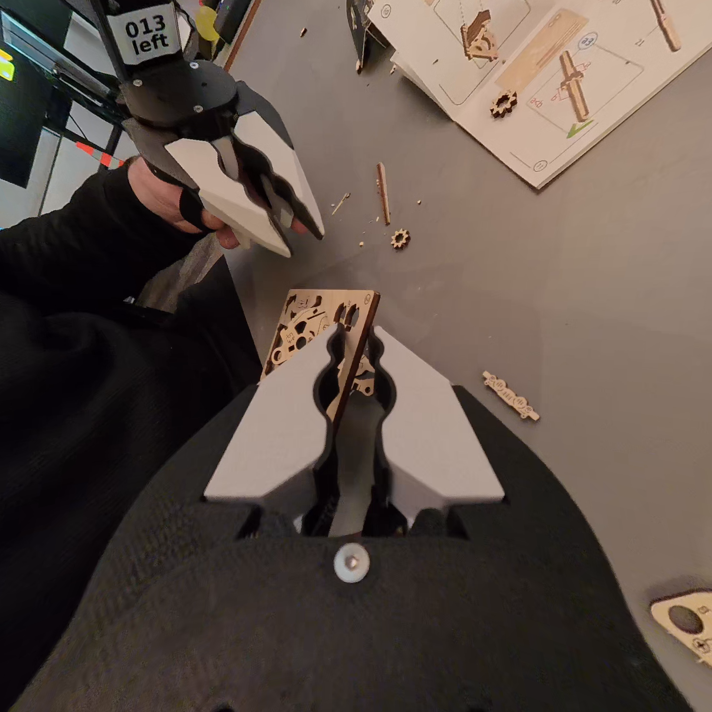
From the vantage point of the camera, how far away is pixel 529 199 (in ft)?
0.531

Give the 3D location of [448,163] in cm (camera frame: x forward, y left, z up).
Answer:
(19.8, -6.2, 12.8)

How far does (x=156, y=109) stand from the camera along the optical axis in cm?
19.1

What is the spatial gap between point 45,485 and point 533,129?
0.356 m

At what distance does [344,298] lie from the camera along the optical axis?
0.160 m

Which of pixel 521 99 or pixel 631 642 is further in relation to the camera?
pixel 521 99

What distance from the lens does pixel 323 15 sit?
338 mm

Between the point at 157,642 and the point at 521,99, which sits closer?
the point at 157,642

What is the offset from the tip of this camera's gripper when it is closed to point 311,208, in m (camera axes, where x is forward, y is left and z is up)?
(0.043, 0.030, 0.082)

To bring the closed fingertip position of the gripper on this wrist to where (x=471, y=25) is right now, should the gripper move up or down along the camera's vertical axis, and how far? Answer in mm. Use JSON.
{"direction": "up", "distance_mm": 183}

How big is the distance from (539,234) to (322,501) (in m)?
0.211

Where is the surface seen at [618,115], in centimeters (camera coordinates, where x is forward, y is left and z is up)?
(14.1, -12.4, 11.3)

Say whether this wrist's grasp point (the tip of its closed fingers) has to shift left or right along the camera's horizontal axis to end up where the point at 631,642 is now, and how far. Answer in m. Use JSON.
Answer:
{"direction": "right", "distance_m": 0.041}

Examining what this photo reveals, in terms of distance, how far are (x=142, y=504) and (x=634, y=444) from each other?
0.166 meters

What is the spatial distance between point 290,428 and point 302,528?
15.8cm

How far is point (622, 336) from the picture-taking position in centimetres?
12.8

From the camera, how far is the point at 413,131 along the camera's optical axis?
0.731ft

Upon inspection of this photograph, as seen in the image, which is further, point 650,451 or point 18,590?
point 18,590

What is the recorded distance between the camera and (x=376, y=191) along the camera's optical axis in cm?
23.7

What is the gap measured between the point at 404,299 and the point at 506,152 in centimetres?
10.1

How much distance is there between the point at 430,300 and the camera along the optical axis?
0.621 ft

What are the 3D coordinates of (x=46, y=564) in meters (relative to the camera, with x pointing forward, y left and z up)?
(0.173, 0.179, -0.121)

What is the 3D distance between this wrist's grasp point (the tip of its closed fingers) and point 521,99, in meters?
0.163

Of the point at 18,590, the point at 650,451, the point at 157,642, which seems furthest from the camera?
the point at 18,590

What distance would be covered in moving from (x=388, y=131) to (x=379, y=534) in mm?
294

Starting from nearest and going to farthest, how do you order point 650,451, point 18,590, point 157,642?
point 157,642 < point 650,451 < point 18,590

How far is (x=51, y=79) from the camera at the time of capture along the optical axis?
156.6cm
